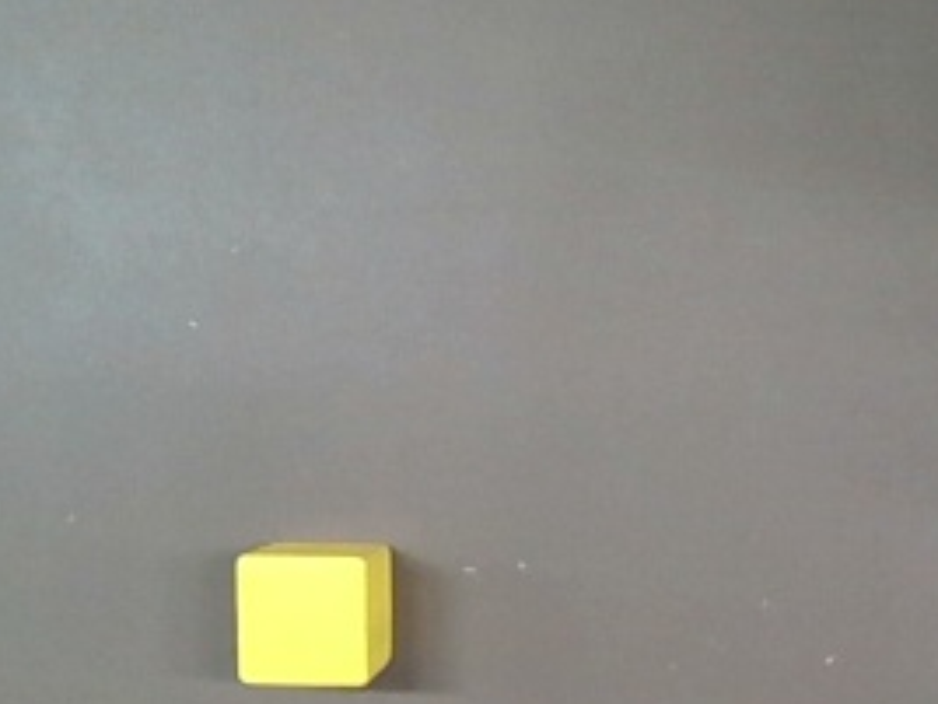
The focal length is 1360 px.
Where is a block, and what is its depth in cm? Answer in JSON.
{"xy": [320, 611], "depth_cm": 50.9}
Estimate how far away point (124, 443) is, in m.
0.556
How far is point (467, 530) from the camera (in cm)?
55.4
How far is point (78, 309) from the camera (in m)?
0.552
